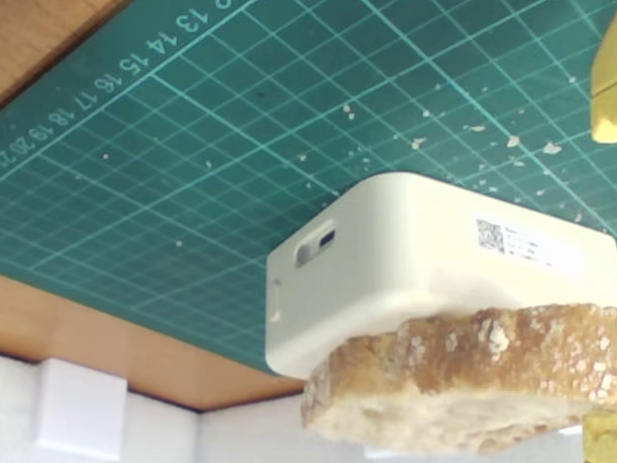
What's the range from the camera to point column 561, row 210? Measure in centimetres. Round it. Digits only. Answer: 36
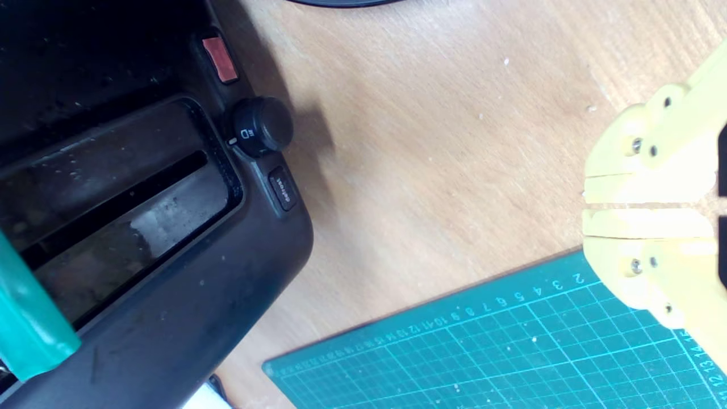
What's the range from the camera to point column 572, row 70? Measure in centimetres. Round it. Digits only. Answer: 27
